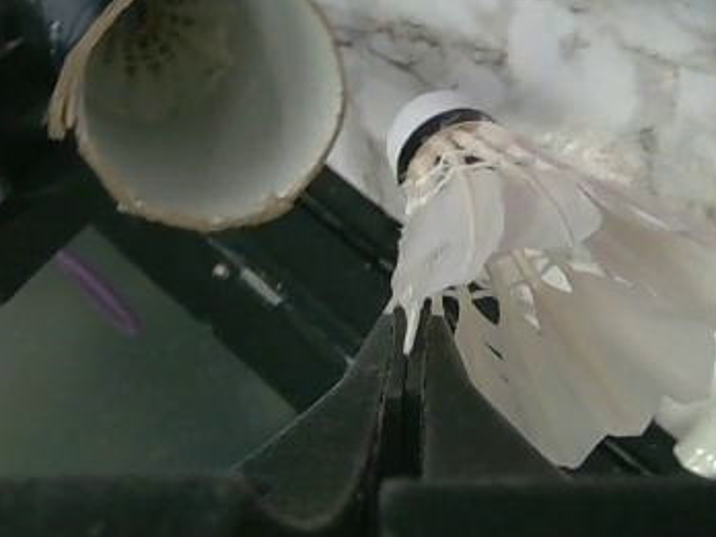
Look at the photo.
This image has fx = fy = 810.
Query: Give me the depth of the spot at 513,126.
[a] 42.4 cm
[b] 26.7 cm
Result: a
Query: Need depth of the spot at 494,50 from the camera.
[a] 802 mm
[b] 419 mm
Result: b
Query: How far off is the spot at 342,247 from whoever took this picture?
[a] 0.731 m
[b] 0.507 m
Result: b
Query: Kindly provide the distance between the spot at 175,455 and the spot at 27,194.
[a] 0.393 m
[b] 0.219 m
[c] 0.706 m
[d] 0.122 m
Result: a
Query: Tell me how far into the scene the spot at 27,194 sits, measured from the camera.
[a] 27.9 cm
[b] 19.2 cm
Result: a
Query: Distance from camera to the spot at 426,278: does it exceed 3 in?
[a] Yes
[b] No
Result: a
